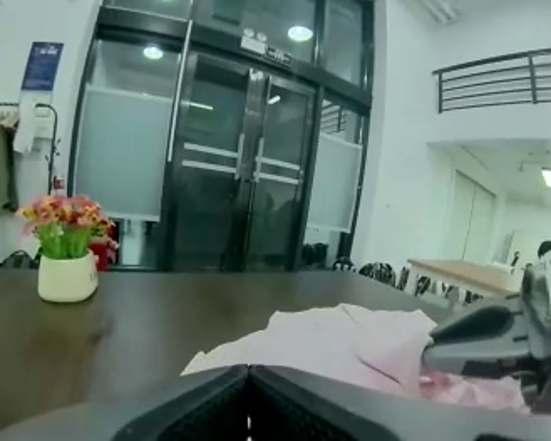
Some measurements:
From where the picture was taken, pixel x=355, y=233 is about 3.59 m away.
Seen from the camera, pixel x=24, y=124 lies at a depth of 1.25 m.
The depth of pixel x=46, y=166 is 1.55 m.
